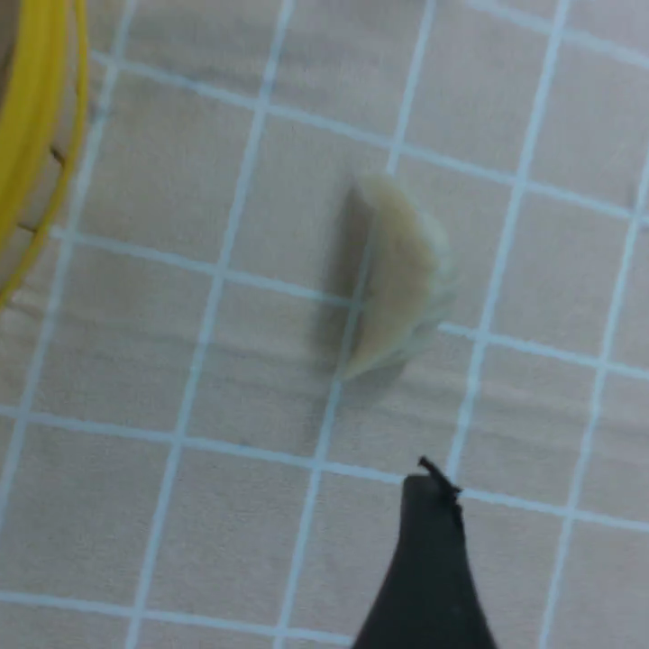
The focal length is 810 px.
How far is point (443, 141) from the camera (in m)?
0.25
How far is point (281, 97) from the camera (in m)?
0.24
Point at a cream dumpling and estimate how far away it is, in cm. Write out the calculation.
Position in the image: (397, 275)
Edges: (397, 363), (410, 196)
Size in the image = sqrt((410 - 397)**2 + (363 - 196)**2) = 168 px
Actual size ~ 5.0 cm
Distance = focal length * actual size / size in the image = 810 * 5.0 / 168 = 24.1 cm
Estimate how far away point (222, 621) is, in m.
0.23
